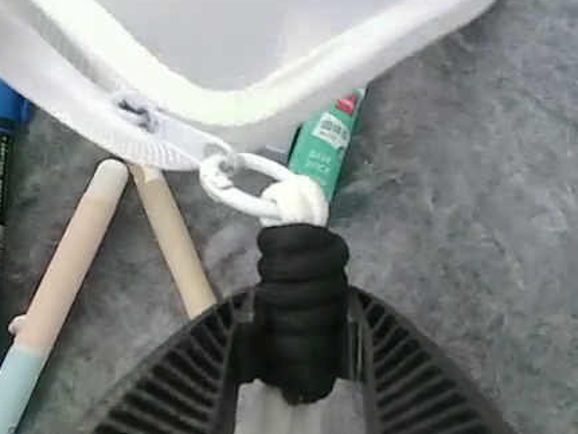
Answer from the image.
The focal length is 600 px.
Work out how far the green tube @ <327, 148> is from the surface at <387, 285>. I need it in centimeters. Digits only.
6
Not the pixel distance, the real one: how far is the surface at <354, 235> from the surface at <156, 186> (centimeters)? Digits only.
8
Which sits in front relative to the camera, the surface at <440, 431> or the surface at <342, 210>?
surface at <440, 431>
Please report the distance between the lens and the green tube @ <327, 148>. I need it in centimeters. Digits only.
23
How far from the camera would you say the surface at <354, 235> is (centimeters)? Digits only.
23
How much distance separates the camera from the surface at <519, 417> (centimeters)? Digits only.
21
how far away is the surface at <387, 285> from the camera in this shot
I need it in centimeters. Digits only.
23
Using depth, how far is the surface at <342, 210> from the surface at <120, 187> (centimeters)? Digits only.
8
